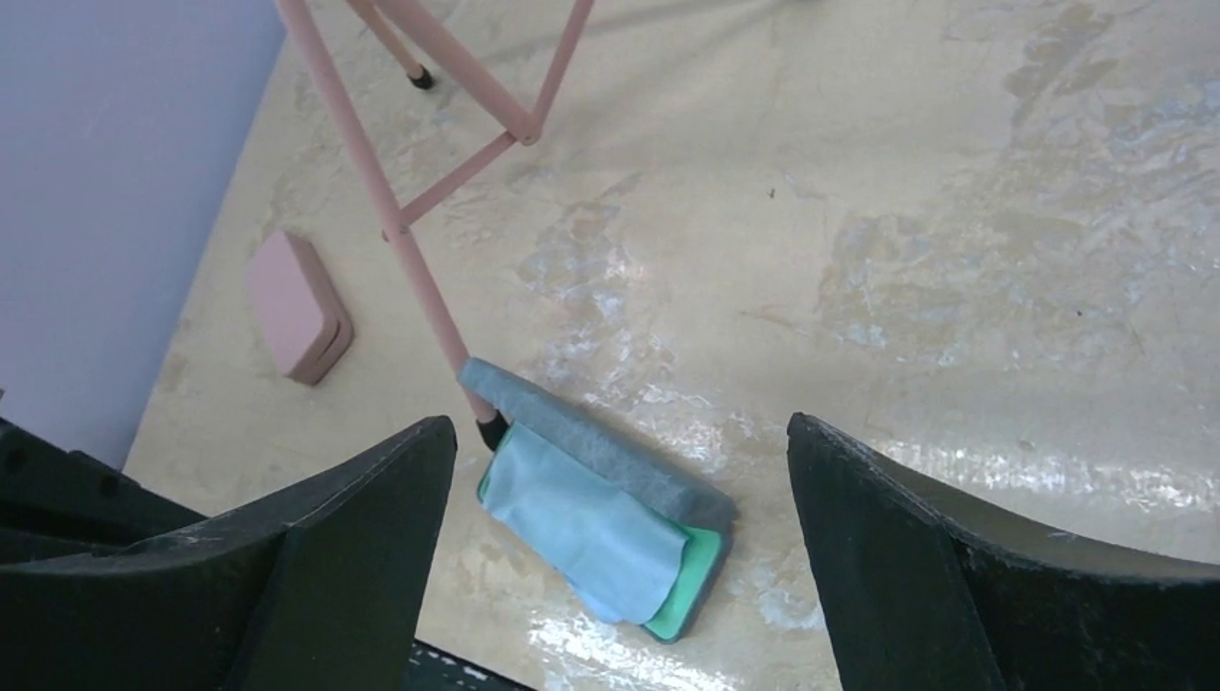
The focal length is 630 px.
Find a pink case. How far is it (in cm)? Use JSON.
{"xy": [302, 317], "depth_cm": 53.4}
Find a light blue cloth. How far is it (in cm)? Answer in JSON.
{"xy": [607, 543], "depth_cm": 35.8}
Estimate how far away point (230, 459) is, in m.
0.573
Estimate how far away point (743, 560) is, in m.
0.328
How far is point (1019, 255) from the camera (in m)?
0.306
